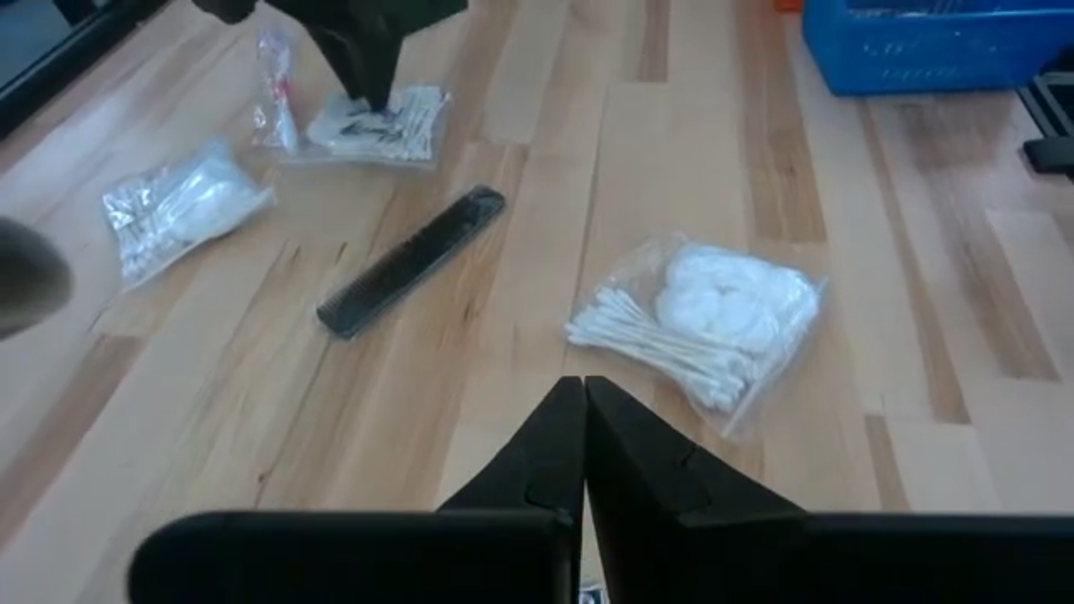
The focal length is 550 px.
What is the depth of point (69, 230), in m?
0.340
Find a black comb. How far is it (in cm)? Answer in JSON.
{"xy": [348, 311], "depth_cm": 28.5}
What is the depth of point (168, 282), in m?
0.308
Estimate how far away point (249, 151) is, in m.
0.378
